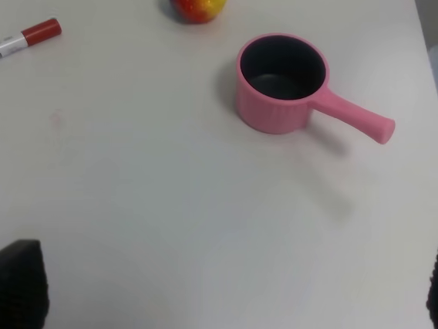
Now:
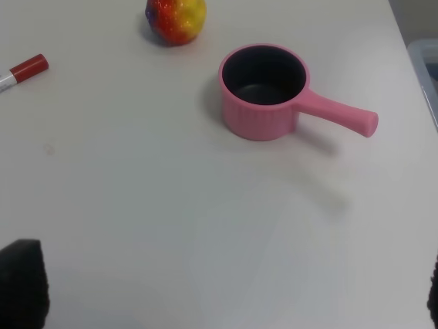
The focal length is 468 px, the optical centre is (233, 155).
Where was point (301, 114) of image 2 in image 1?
[315, 111]
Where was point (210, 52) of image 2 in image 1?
[228, 35]
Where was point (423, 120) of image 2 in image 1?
[437, 129]
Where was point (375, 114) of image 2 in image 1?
[393, 122]
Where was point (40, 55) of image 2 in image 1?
[53, 20]
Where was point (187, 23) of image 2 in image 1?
[209, 2]
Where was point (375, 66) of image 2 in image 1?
[395, 68]
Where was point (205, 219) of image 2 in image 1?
[209, 209]
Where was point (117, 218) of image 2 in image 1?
[121, 198]
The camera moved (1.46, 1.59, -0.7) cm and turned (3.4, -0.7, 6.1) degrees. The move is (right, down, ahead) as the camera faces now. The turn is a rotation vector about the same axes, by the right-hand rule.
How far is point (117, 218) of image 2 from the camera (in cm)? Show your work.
In image 1: (121, 198)
Lens distortion: small
Without the rotation = (121, 198) rotated by (-3.4, 0.7, -6.1) degrees = (133, 237)
Disparity in y = 237 − 218 = 19 px
Pixels from centre = 237 − 155 = 82 px
Depth = (focal length × move down − pixels from centre × move ahead) ÷ disparity = (468 × 1.59 − 82 × (-0.7)) ÷ 19 = (744.12 − (-57.4)) ÷ 19 = 801.52 ÷ 19 = 42.2 cm
